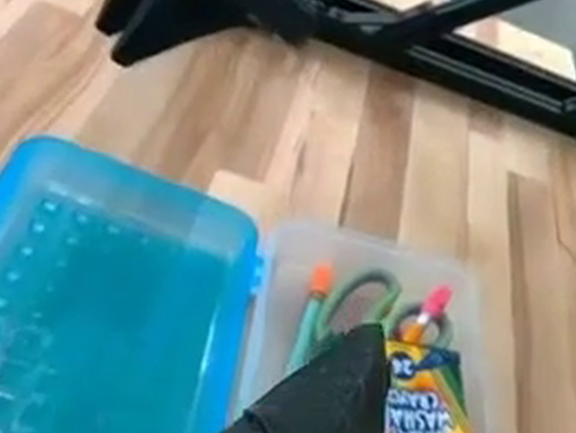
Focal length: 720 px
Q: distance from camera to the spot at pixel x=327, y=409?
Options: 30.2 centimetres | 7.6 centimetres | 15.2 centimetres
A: 7.6 centimetres
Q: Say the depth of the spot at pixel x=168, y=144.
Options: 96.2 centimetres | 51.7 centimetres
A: 51.7 centimetres
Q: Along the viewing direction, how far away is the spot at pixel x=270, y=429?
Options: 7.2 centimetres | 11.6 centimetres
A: 7.2 centimetres
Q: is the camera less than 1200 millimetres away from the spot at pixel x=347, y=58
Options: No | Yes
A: Yes
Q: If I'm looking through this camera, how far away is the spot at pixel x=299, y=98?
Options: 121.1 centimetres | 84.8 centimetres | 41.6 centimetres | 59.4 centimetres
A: 59.4 centimetres
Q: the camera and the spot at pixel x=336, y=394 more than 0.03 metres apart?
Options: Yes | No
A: Yes
